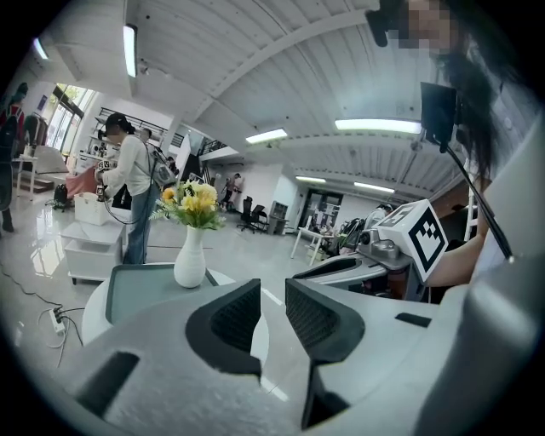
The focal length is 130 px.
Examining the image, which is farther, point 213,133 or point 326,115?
point 213,133

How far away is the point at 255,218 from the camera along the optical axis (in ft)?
15.117

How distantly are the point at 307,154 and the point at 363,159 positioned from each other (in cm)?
154.6

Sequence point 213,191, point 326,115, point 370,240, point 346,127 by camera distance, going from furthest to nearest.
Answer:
point 326,115 → point 346,127 → point 213,191 → point 370,240

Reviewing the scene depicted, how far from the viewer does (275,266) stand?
93.04 inches

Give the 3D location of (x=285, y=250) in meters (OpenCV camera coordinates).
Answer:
(0.371, 0.894, 3.462)

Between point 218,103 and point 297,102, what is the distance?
156.3cm

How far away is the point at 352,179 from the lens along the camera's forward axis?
12.195ft

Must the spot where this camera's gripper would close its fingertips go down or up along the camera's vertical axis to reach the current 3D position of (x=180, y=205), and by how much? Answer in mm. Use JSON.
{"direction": "up", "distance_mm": 87}

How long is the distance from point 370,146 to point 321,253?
257.9 centimetres

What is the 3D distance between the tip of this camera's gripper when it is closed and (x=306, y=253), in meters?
3.971

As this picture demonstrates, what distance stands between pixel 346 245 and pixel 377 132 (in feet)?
6.944

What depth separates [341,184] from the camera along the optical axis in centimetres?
439.6

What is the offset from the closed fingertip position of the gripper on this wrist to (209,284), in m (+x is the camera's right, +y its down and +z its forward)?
(-0.226, 0.180, 0.286)

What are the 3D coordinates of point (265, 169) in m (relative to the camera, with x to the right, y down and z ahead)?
(-0.272, -1.949, 4.888)

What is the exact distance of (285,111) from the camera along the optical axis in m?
2.027

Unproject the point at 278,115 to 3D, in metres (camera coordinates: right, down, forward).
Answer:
(0.136, -2.084, 2.194)

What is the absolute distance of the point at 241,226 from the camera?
14.226 ft

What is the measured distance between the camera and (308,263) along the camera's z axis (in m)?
2.982

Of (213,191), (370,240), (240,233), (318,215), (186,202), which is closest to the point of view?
(370,240)

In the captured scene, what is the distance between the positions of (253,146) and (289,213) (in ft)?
9.444

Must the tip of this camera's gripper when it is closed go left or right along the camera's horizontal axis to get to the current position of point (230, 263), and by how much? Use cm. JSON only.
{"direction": "left", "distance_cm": 66.8}

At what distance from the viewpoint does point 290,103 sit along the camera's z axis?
179.4 centimetres

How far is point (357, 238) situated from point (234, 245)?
2.273m

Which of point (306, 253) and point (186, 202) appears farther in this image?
point (306, 253)

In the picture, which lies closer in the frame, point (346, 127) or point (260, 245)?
point (346, 127)

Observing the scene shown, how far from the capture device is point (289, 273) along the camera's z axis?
2.224m
